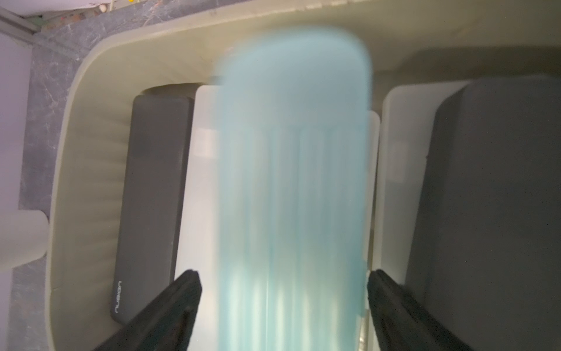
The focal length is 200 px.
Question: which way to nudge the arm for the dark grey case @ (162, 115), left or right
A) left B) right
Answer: A

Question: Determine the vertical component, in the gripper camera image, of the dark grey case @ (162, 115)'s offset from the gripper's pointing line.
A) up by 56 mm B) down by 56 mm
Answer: A

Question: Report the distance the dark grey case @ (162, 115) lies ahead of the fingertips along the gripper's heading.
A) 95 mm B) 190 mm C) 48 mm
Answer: A

